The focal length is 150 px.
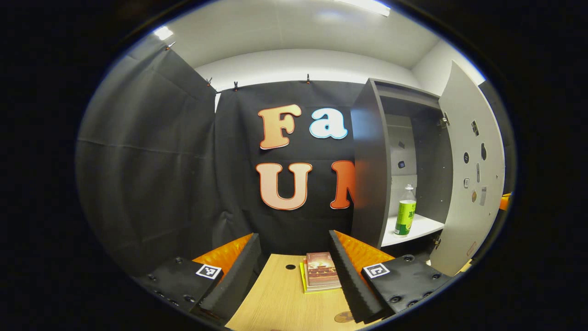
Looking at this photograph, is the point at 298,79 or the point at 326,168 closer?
the point at 326,168

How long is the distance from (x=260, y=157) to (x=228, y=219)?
48.0cm

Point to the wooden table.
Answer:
(275,294)

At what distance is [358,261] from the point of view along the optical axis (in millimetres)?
80

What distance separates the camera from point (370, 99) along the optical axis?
1.316 ft

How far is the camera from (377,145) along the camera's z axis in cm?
40.2

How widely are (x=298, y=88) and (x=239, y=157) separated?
2.191 ft

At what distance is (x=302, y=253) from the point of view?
2.662ft

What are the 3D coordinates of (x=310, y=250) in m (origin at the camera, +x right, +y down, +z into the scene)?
(0.111, 0.607, 0.804)

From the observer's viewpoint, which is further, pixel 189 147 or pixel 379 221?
pixel 189 147

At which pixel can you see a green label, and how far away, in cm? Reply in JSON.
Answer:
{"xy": [406, 216], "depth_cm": 35.1}

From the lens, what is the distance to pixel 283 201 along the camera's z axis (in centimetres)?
82.9

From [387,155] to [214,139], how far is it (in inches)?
35.76

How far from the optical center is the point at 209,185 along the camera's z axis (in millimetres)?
737

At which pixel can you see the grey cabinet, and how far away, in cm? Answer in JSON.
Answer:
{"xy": [367, 175], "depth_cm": 50.0}

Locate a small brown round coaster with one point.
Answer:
(343,316)

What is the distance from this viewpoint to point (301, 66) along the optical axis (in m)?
1.04

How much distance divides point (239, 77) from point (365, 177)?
1.40 m

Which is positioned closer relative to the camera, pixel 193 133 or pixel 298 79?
pixel 193 133

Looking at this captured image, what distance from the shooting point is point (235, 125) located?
2.907ft

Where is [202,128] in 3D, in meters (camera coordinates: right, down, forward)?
(-0.529, -0.255, 0.719)
